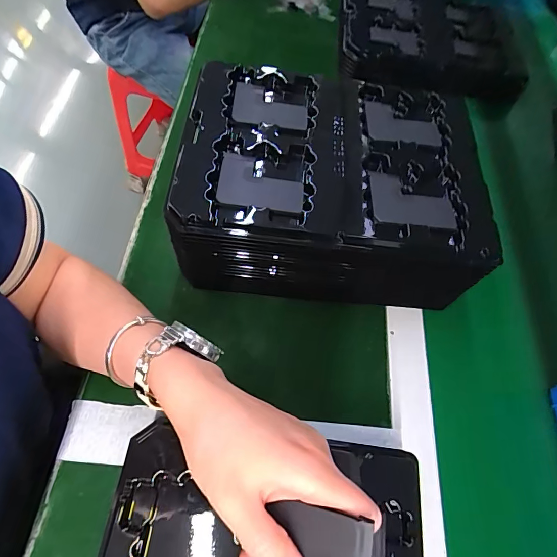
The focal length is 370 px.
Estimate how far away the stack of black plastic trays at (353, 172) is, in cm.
39.8
